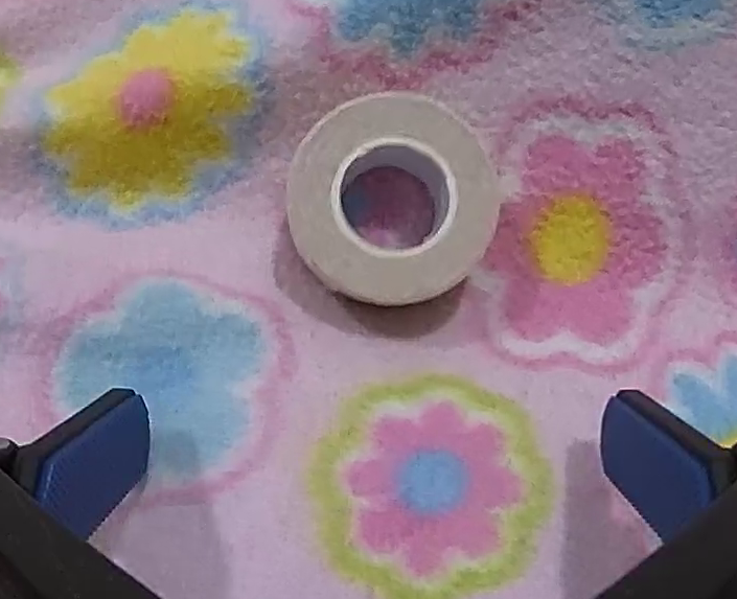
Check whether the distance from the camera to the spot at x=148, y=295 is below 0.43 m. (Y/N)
Y
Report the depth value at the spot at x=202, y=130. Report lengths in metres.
about 0.189 m
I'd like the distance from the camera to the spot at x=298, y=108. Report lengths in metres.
about 0.190 m
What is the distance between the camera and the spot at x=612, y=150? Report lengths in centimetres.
about 19.6 cm
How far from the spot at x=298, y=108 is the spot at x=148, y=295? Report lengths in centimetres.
about 5.9 cm
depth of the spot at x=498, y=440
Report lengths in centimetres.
about 16.6 cm
